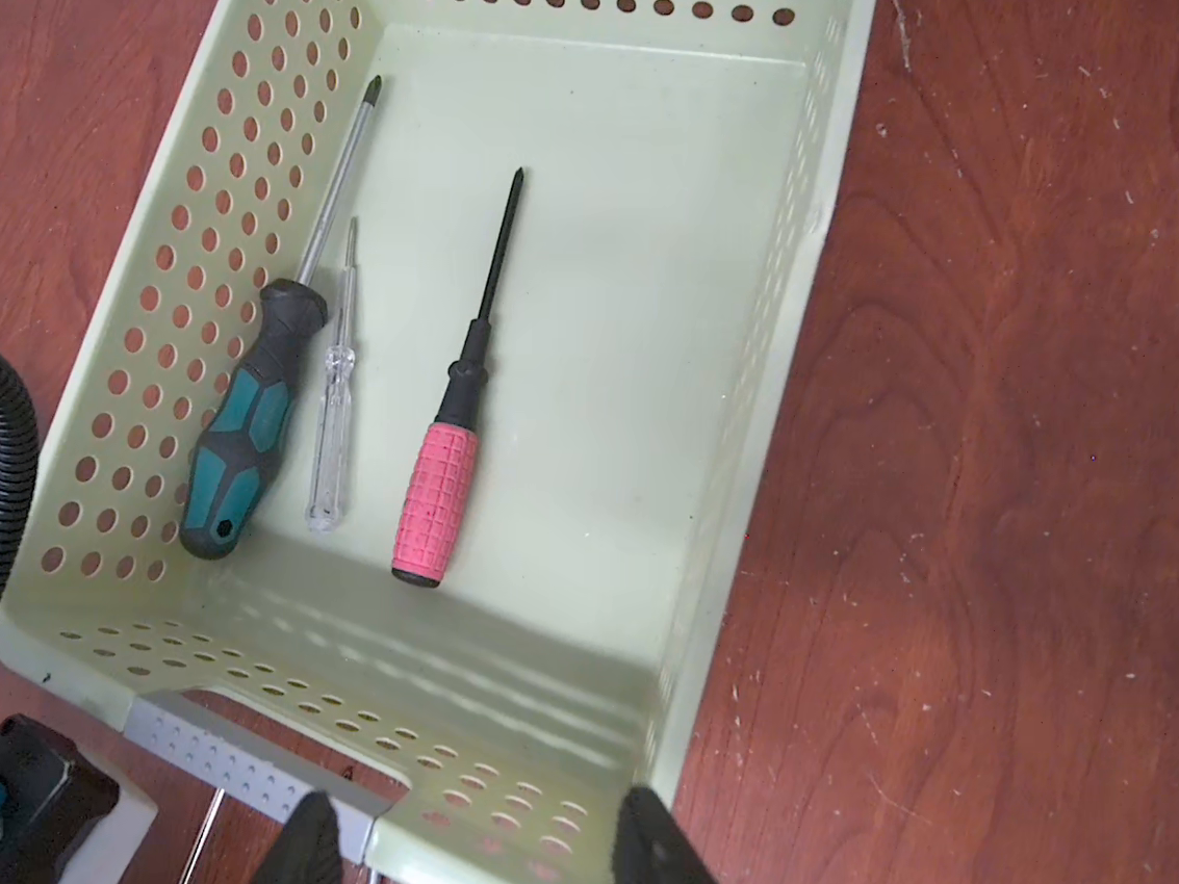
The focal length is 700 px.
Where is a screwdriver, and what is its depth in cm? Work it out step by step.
Location: (443, 473)
Edges: (415, 585), (519, 169)
Size in the image = sqrt((519 - 415)^2 + (585 - 169)^2) = 429 px
Real size ≈ 16.1 cm
Depth = focal length * real size / size in the image = 700 * 16.1 / 429 = 26.3 cm
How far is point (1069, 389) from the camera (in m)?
0.228
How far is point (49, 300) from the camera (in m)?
0.354
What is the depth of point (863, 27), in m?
0.183
